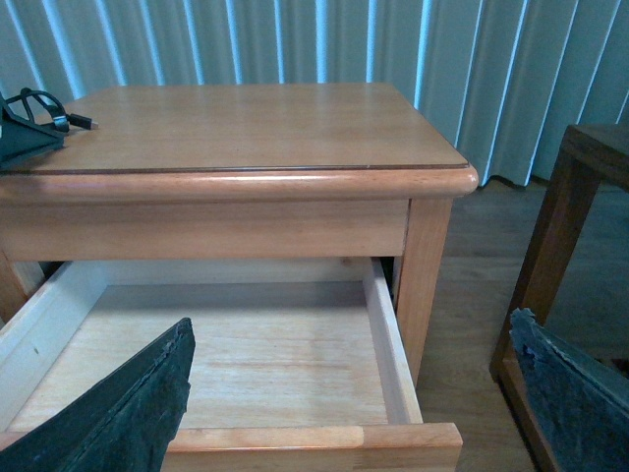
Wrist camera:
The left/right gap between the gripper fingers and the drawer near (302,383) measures 2 centimeters to the left.
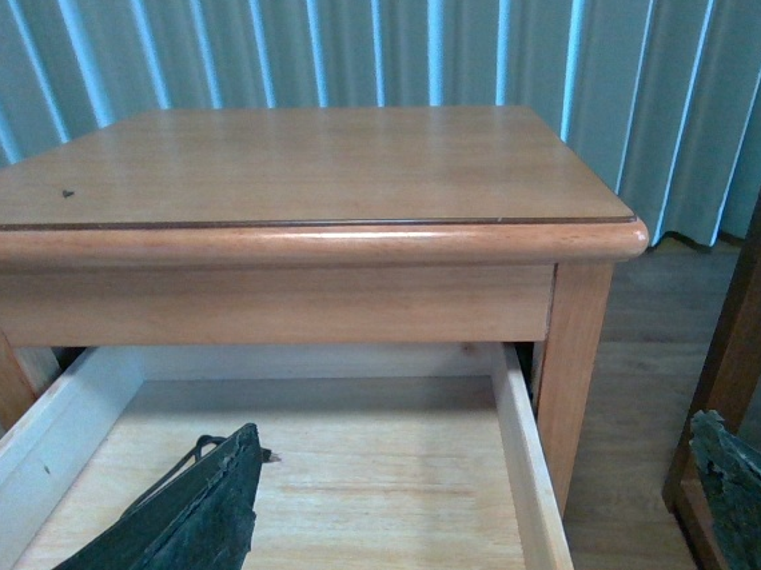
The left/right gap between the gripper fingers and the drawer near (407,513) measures 2 centimeters to the left.
